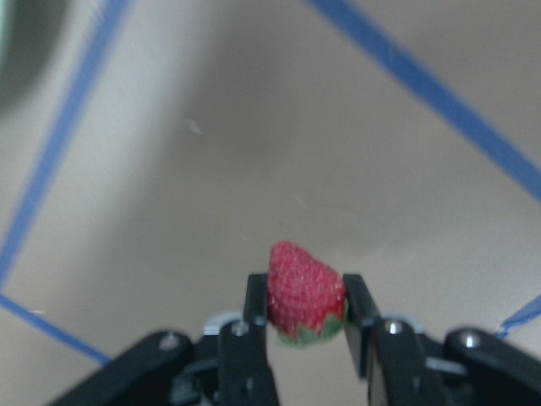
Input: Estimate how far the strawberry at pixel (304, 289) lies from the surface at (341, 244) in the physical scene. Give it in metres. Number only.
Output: 0.075
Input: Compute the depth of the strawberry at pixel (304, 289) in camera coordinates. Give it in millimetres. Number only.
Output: 134
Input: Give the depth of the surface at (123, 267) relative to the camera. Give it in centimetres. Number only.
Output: 22.9
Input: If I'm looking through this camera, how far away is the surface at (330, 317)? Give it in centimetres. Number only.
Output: 13.2
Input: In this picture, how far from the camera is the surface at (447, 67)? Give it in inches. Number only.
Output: 6.6
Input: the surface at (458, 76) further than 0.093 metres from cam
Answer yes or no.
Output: Yes
